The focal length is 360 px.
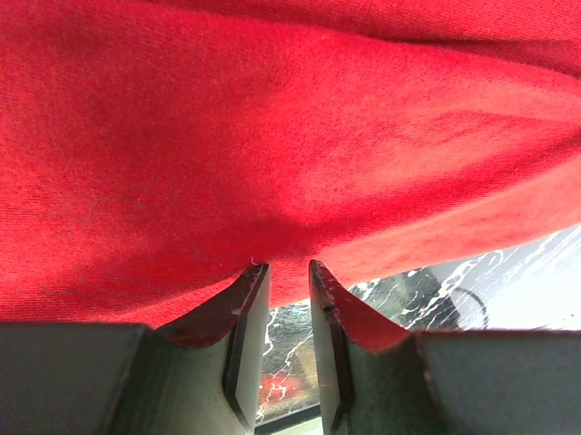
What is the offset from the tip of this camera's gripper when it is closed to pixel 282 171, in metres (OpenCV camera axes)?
(-0.001, -0.035, -0.033)

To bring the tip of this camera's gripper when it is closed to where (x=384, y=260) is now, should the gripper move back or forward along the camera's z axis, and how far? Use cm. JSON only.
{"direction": "forward", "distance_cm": 3.6}

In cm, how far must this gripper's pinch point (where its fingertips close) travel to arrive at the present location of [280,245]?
1.3

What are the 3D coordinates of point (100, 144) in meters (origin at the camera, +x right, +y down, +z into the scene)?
(-0.046, -0.018, 0.084)

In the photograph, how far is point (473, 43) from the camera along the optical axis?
113 millimetres

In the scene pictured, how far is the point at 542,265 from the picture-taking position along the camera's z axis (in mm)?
338

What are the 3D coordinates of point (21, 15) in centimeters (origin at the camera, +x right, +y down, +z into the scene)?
(-4.8, -3.7, 6.3)

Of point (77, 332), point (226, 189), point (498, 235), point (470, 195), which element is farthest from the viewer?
point (498, 235)

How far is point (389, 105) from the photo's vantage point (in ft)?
0.36

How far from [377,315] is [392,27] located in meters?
0.08

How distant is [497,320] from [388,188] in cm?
37.1

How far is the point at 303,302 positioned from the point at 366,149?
0.10 metres

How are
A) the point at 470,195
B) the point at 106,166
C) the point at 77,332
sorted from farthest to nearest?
1. the point at 470,195
2. the point at 106,166
3. the point at 77,332

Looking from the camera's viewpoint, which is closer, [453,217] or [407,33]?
[407,33]

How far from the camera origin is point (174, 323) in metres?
0.08

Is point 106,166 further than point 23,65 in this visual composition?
Yes

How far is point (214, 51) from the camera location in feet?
0.26

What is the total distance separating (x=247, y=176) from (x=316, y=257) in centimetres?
5.9

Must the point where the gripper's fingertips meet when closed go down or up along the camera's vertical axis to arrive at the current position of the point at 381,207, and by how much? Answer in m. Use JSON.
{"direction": "up", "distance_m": 0.025}

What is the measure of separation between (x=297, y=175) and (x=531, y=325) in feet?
1.99

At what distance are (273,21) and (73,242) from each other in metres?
0.08

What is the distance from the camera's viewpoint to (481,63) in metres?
0.11

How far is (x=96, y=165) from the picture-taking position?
8.7cm

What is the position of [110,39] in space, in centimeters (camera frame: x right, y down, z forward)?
(-3.6, -3.6, 6.9)

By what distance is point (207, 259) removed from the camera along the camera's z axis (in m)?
0.13

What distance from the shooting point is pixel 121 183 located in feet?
0.31
